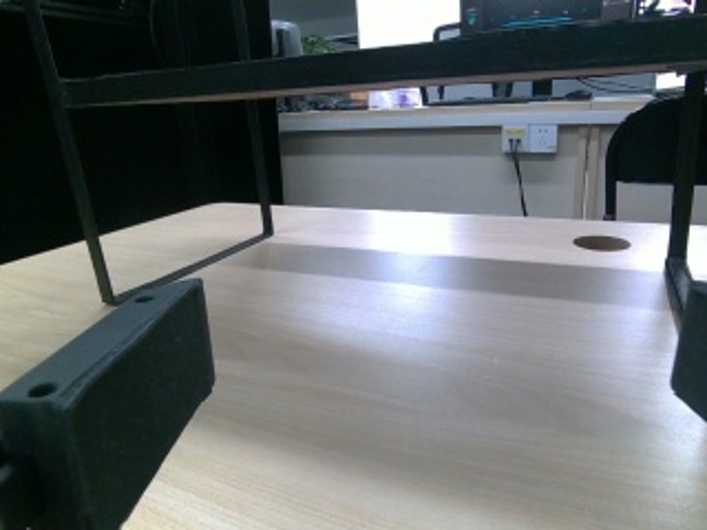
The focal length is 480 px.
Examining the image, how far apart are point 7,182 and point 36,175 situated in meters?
0.070

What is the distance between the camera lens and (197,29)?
1.580m

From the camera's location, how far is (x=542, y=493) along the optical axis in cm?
20.6

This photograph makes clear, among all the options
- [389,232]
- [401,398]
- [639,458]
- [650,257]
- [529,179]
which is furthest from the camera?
[529,179]

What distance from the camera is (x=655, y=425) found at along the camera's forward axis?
238 mm

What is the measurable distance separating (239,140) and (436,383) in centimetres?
154.2

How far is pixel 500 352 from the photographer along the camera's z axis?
12.68 inches

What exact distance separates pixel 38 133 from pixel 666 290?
1485mm

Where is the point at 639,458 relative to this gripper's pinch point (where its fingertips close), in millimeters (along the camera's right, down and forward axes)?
(119, 87, 108)

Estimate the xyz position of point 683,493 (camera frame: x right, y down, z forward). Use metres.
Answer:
(0.144, 0.100, 0.196)

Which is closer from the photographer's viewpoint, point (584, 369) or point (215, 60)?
point (584, 369)

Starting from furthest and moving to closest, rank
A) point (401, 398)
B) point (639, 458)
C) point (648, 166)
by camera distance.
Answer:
point (648, 166) > point (401, 398) > point (639, 458)

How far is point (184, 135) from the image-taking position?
5.391ft

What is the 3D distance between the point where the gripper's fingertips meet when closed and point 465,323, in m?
0.270

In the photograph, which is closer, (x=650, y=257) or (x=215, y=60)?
(x=650, y=257)

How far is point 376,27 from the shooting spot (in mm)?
3043

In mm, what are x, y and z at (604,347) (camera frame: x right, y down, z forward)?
(173, 57, 316)

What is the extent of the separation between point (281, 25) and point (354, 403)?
85.17 inches

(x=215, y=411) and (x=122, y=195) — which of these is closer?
(x=215, y=411)

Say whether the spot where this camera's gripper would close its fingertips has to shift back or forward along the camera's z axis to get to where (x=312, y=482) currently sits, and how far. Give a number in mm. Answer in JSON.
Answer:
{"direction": "forward", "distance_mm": 116}

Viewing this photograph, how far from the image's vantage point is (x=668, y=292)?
391 millimetres

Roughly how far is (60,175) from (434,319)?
1358 mm

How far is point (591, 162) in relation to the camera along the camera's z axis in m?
1.435

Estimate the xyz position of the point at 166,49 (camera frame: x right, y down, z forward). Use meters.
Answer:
(-0.586, -0.684, 1.576)

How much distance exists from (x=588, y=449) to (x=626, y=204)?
1349 millimetres

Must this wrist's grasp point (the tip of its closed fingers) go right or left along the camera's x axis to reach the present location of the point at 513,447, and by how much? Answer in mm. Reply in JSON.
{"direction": "right", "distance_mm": 62}

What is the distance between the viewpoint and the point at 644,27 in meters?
0.218
